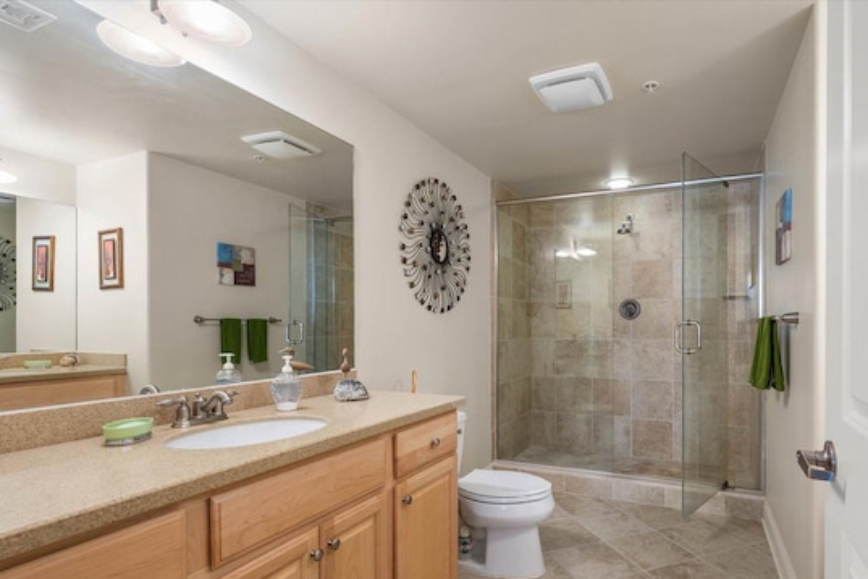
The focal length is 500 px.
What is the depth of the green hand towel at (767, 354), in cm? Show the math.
Edges: (767, 316), (767, 390)
Real span ≈ 34.7 cm
Apparent span = 390 - 316 = 74 px
Distance = focal length * real span / apparent span = 500 * 34.7 / 74 = 234.5 cm
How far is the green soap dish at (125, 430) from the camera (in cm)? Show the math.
Edges: (102, 435), (153, 427)
Real span ≈ 13.2 cm
Apparent span = sqrt((153 - 102)^2 + (435 - 427)^2) = 52 px
Distance = focal length * real span / apparent span = 500 * 13.2 / 52 = 126.9 cm
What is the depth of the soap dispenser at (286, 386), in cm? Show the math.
Edges: (286, 354), (286, 411)
Real span ≈ 20.6 cm
Apparent span = 411 - 354 = 57 px
Distance = focal length * real span / apparent span = 500 * 20.6 / 57 = 180.7 cm
